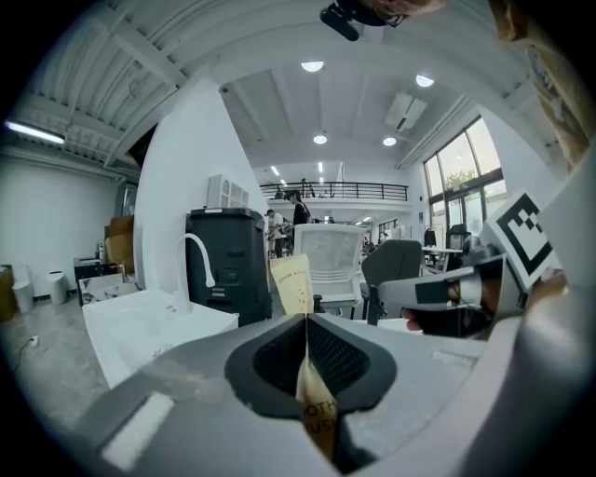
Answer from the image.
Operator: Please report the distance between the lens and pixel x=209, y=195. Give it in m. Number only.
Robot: 1.98
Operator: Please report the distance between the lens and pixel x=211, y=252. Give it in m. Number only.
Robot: 0.89
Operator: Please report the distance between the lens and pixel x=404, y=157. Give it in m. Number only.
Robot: 4.55
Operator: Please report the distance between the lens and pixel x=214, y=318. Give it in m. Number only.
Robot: 0.46
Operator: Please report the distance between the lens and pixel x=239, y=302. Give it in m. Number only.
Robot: 0.91
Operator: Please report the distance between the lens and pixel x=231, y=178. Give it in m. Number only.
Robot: 2.55
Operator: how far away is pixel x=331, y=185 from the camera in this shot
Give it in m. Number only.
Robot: 5.72
